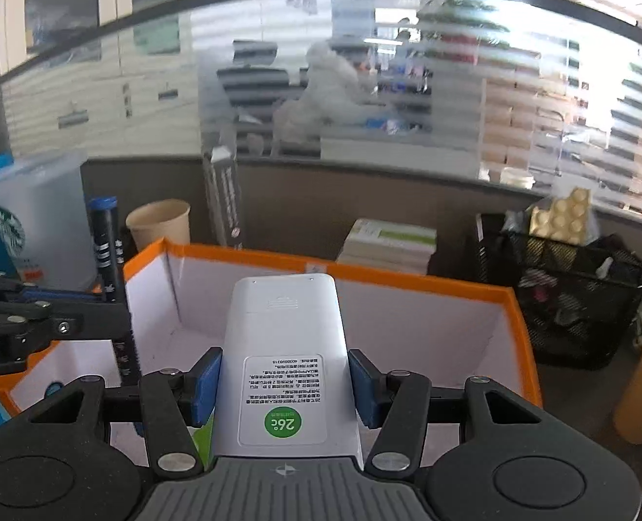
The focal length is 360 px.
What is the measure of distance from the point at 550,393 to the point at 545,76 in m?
0.303

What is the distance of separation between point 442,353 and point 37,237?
1.423 ft

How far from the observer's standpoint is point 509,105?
31.1 cm

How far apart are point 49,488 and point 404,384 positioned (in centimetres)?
8.2

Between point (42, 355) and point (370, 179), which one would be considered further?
point (370, 179)

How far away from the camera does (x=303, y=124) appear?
15.27 inches

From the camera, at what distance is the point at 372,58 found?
0.331 metres

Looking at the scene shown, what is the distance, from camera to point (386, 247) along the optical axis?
364 mm

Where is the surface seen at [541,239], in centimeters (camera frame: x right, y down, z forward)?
(22.1, -2.2, 31.7)

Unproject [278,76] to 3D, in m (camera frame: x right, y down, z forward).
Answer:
(-0.043, -0.206, 0.368)

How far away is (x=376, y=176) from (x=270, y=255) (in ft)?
0.585

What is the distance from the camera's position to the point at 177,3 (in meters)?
0.344

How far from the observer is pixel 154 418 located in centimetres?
6.6

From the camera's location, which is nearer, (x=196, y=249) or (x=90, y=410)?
(x=90, y=410)

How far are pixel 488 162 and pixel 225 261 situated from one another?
0.920 feet

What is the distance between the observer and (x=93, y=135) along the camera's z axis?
0.480 meters

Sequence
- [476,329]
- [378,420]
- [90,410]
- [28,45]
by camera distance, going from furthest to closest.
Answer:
1. [28,45]
2. [476,329]
3. [378,420]
4. [90,410]

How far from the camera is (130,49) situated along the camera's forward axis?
0.391 metres

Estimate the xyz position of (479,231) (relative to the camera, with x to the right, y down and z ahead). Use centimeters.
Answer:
(14.5, -2.7, 31.0)

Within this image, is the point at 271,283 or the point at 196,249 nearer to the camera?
the point at 271,283

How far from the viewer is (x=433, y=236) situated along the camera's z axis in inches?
14.82

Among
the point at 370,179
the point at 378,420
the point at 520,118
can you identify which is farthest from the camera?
the point at 370,179

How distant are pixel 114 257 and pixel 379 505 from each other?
0.158 metres
